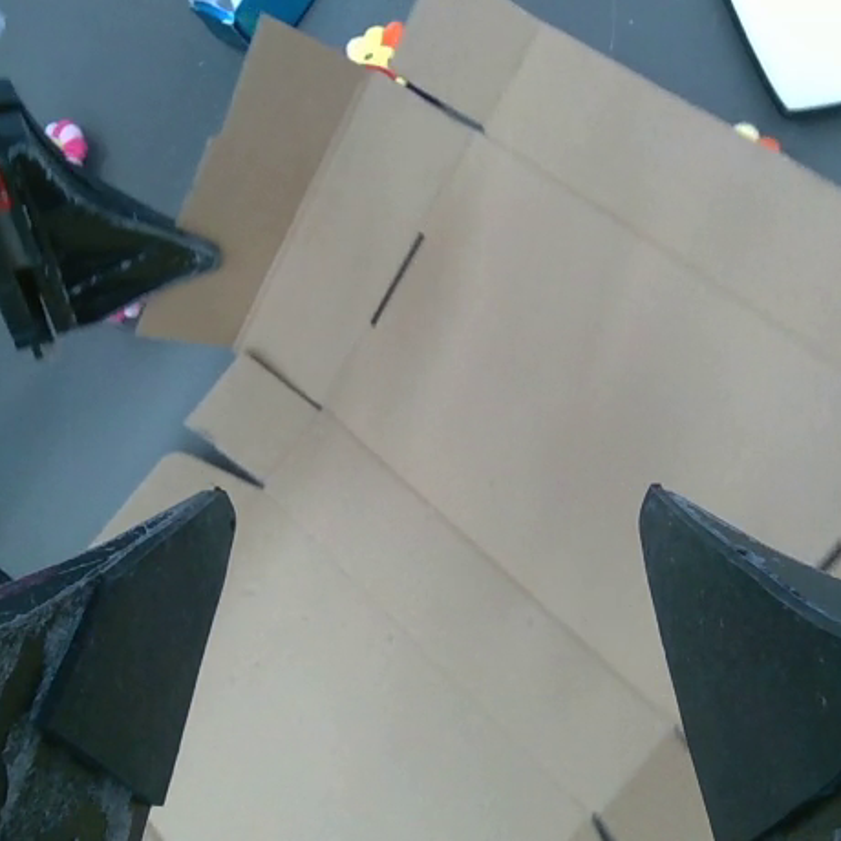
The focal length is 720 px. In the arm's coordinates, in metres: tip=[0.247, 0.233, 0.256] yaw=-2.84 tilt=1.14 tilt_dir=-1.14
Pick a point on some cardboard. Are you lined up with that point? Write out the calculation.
Cardboard: pixel (582, 300)
Where the gripper would land if lowered straight down: (563, 558)
Gap right in the picture: about 0.018 m
Gap up in the picture: about 0.124 m
Picture right, in the arm's axes = (cos(yaw), sin(yaw)) = (cos(-2.84), sin(-2.84)) = (-0.955, -0.297)
Picture up, in the arm's axes = (-sin(yaw), cos(yaw)) = (0.297, -0.955)
Move = gap right * picture right + gap up * picture up = 0.018 * (-0.955, -0.297) + 0.124 * (0.297, -0.955) = (0.020, -0.124) m
New position = tip + move = (0.247, 0.233) + (0.020, -0.124) = (0.267, 0.109) m
Length of the move = sqrt(0.020^2 + (-0.124)^2) = 0.126 m
Lined up (within 0.02 m)? 0.126 >= 0.02, so no
